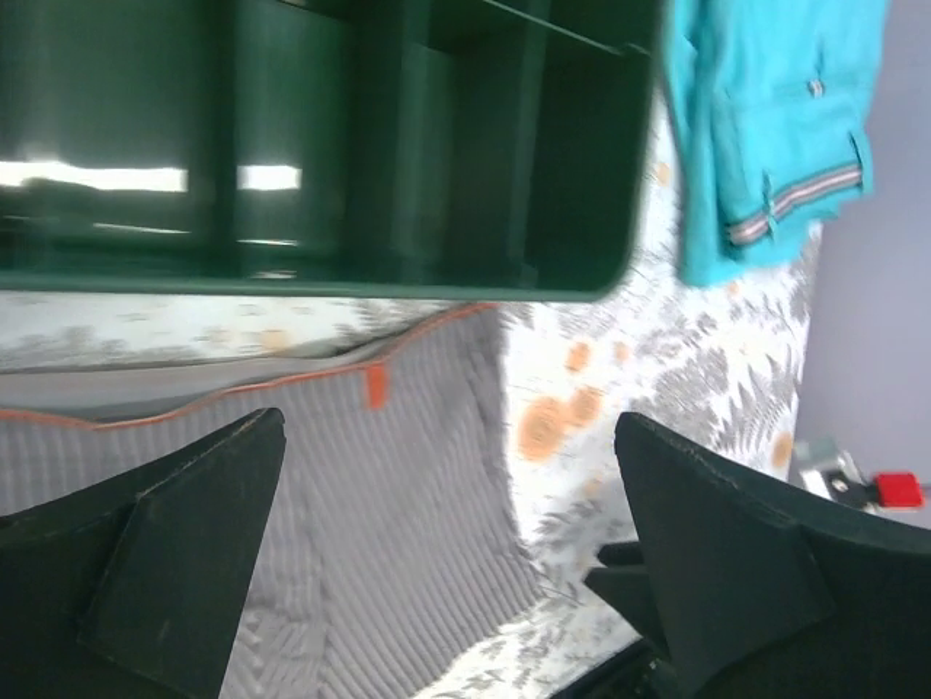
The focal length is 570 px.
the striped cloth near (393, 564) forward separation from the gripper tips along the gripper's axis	4 cm
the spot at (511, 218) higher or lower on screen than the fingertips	higher
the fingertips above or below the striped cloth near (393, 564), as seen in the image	above
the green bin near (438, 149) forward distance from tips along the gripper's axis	19 cm
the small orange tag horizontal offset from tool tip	left: 4 cm
